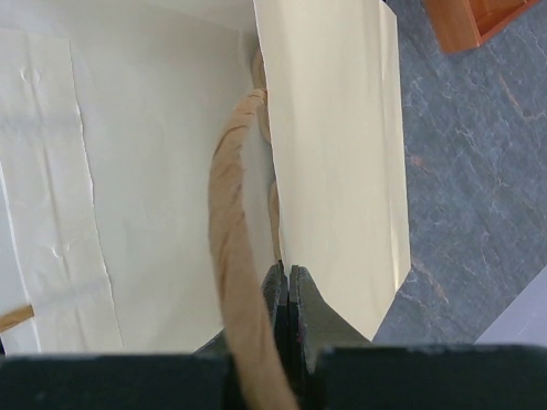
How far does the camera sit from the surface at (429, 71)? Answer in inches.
18.4 inches

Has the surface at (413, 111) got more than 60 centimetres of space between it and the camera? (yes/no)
no

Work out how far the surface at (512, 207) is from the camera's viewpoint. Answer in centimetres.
55.7 centimetres

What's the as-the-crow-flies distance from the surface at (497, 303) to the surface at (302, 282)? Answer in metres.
0.545 metres

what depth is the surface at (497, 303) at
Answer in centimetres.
56.5 centimetres

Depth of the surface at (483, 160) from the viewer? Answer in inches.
20.5 inches

